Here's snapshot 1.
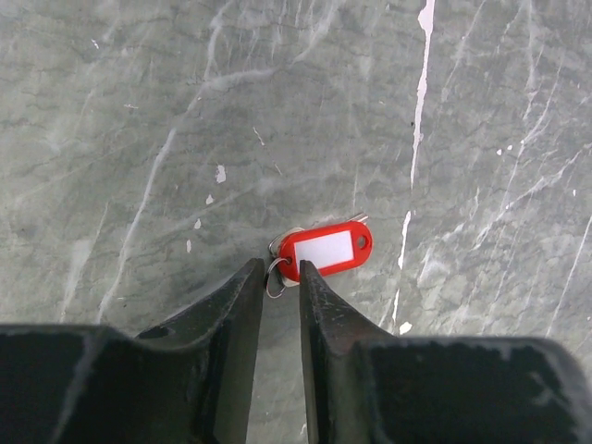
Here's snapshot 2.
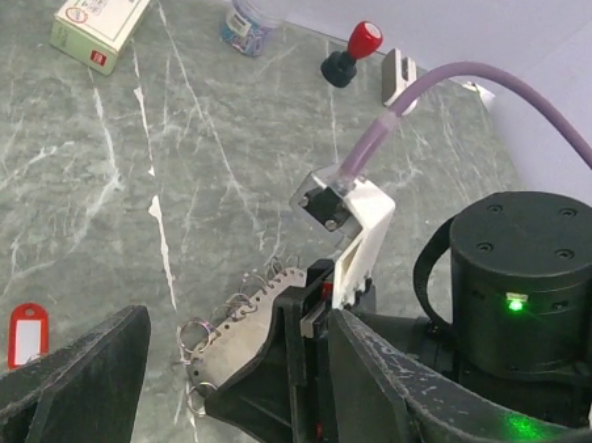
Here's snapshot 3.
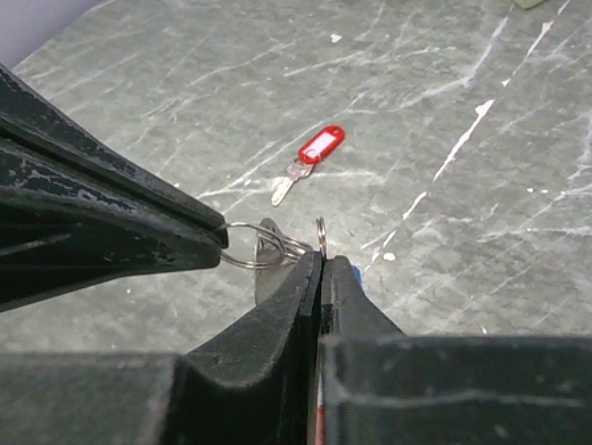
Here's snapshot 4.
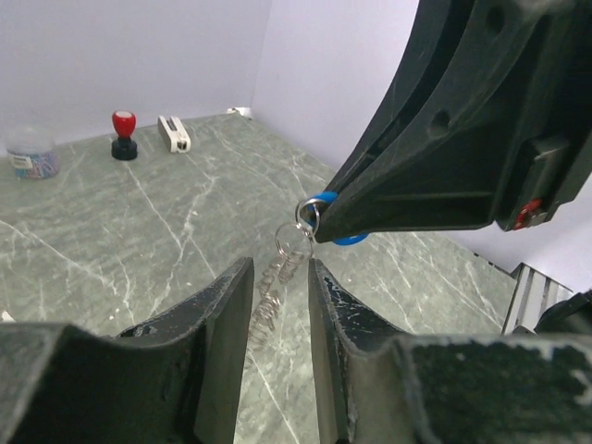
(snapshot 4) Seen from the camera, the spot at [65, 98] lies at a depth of 585 millimetres.
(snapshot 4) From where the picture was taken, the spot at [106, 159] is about 599 millimetres away.
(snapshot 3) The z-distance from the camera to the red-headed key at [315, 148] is 455 millimetres.
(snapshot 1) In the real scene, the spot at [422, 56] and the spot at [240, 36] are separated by 98 millimetres, point to point.
